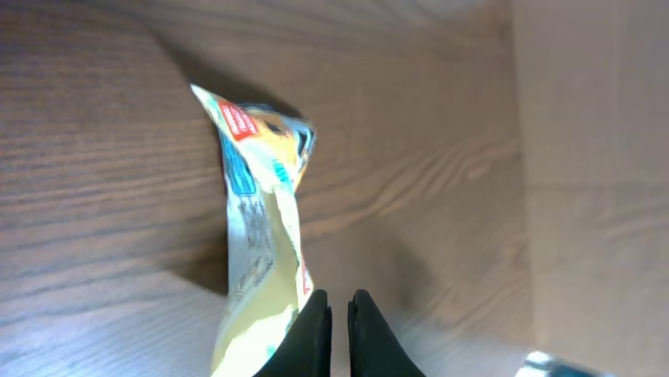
<question>ok so pixel <146, 318> and pixel <313, 46>, which one is further away from the camera in this shot</question>
<answer>I'd go with pixel <313, 46>.</answer>
<question>Is distance camera to the bag seen at <261, 230> smaller than 35 cm? Return a boolean.</question>
<answer>True</answer>
<question>I want to know how far pixel <131, 139> is from the camera.</question>
<answer>Roughly 22.9 cm from the viewpoint.</answer>
